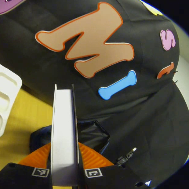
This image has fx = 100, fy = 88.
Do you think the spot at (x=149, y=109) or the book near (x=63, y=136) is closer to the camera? The book near (x=63, y=136)
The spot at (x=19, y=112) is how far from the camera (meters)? 0.372 m
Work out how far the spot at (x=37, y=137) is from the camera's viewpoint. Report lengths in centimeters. 32.6 cm
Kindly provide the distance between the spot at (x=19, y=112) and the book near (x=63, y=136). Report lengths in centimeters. 42.5 cm
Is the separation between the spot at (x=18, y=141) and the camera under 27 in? Yes
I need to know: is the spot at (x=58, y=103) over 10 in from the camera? No
